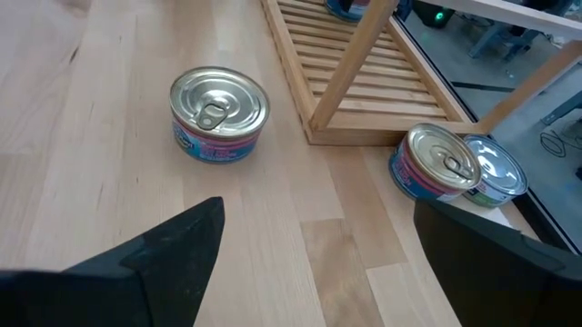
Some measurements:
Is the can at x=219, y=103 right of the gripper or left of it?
Left.

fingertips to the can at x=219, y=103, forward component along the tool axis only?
16.0 centimetres.

